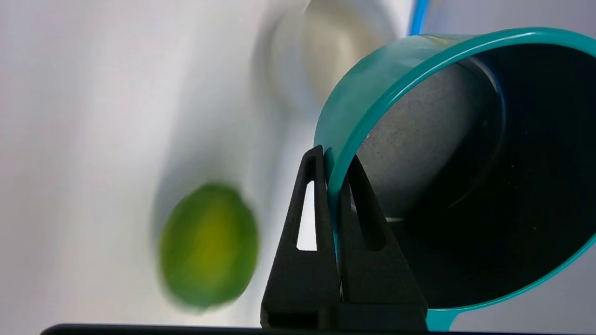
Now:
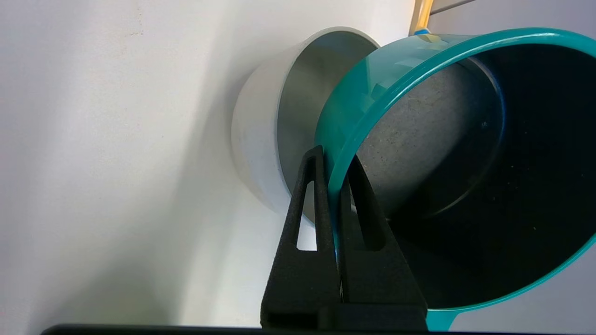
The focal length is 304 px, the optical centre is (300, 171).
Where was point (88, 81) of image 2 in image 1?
[170, 29]
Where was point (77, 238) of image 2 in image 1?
[169, 134]
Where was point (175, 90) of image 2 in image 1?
[224, 36]
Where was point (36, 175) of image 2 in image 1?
[145, 90]
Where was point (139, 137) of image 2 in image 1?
[202, 69]
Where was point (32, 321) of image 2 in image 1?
[148, 181]
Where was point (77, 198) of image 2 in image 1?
[167, 107]
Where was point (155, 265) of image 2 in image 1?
[215, 161]
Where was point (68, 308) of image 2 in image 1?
[165, 178]
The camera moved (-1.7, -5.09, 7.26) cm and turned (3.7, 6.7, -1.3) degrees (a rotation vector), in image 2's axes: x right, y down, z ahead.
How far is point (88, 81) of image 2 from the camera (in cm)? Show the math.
Match in image 1: (170, 29)
Lens distortion: small
Without the rotation = (170, 29) rotated by (-3.7, -6.7, 1.3) degrees = (133, 41)
Parallax in x = 133 - 88 = 45 px
Pixels from centre = 133 - 300 = -167 px
Depth = (focal length · move right - pixels from centre · move ahead) / parallax = (304 · (-1.7) - (-167) · 7.26) / 45 = (-516.8 - (-1212.42)) / 45 = 695.62 / 45 = 15.5 cm
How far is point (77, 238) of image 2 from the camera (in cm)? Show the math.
Match in image 1: (169, 134)
Lens distortion: small
Without the rotation = (169, 134) rotated by (-3.7, -6.7, 1.3) degrees = (126, 149)
Parallax in y = 149 - 238 = -89 px
Pixels from centre = 149 - 171 = -22 px
Depth = (focal length · move down - pixels from centre · move ahead) / parallax = (304 · (-5.09) - (-22) · 7.26) / (-89) = (-1547.36 - (-159.72)) / (-89) = -1387.64 / (-89) = 15.6 cm
